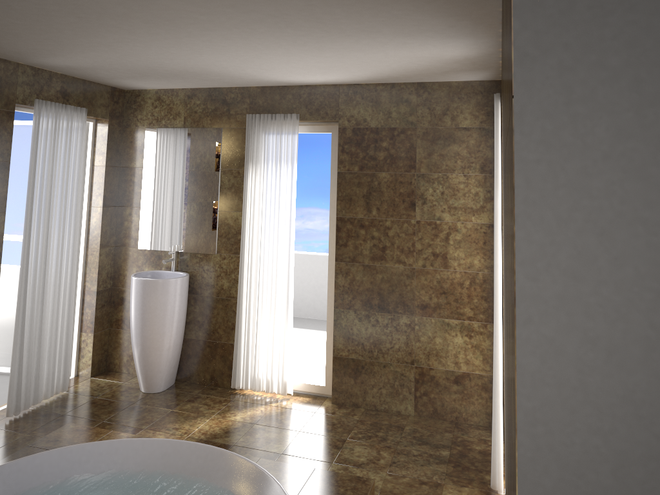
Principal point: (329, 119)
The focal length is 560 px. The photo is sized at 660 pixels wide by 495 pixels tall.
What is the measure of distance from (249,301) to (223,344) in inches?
17.9

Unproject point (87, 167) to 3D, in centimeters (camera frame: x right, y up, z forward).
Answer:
(-214, -43, 492)

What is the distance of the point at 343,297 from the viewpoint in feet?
14.3

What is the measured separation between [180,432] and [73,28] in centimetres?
273

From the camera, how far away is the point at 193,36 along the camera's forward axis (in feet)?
10.3

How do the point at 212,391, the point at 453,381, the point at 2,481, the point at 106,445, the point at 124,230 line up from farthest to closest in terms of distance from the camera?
the point at 124,230 > the point at 212,391 > the point at 453,381 > the point at 106,445 > the point at 2,481

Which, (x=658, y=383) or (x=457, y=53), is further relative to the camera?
(x=457, y=53)

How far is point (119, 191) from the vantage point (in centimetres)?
507

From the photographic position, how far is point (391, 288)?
4.26m

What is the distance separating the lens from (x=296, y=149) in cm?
461

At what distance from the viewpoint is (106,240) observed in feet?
16.1

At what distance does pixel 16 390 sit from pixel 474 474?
3129 millimetres

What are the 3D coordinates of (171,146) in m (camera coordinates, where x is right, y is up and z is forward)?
(-1.41, -0.24, 4.95)

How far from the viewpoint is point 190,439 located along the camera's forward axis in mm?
3643

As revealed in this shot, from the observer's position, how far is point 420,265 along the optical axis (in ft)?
13.8

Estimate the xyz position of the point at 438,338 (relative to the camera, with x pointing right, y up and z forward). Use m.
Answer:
(0.80, -1.62, 4.12)

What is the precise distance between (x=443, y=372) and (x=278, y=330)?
1.31m

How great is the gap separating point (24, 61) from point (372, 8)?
2778 millimetres

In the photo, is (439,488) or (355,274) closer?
(439,488)

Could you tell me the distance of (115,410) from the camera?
406 cm

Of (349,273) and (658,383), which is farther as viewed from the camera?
(349,273)

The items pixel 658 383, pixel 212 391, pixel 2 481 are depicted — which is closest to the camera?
pixel 658 383

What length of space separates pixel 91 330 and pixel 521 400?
5.08 m
